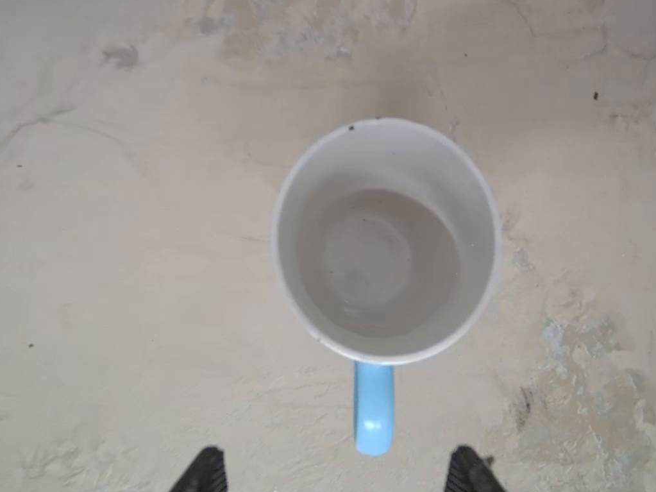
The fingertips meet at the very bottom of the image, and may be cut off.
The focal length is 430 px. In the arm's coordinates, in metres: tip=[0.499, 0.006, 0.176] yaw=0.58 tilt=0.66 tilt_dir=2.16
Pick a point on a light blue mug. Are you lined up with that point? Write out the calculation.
Light blue mug: at (385, 241)
Where the gripper would land if it went straight down: (334, 380)
Gap right in the image ≈ 0.031 m
Gap up in the image ≈ 0.074 m
Image right, in the arm's axes = (cos(yaw), sin(yaw)) = (cos(0.58), sin(0.58)) = (0.836, 0.548)
Image up, in the arm's axes = (-sin(yaw), cos(yaw)) = (-0.548, 0.836)
Move = gap right * image right + gap up * image up = 0.031 * (0.836, 0.548) + 0.074 * (-0.548, 0.836) = (-0.015, 0.079) m
Target = tip + move = (0.499, 0.006) + (-0.015, 0.079) = (0.484, 0.085) m
Length of the move = sqrt((-0.015)^2 + 0.079^2) = 0.080 m
Lined up (within 0.02 m)? 0.080 >= 0.02, so no
